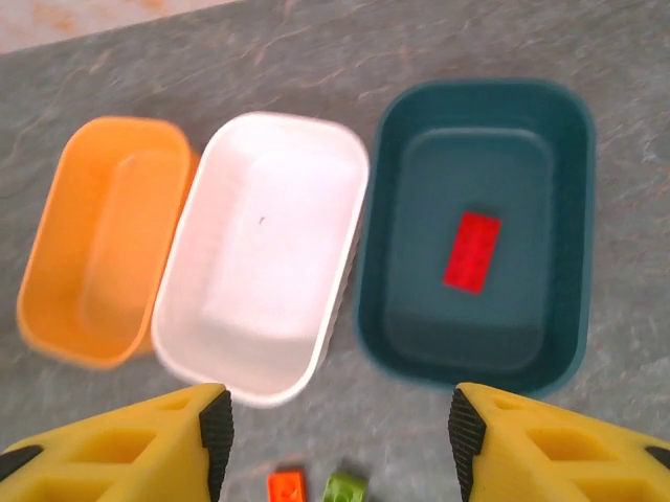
(1) For the teal tub at [476, 105] to come late in a sideways sweep across the picture, which side should the sweep start on, left or right?
Solution: Left.
(2) If the red brick at [471, 251] were slid sideways to the farther side edge of the photo, which edge would it reach, left or right?
Solution: Left.
(3) Is a right pan the correct fix for the red brick at [471, 251] being off-centre?
Solution: Yes.
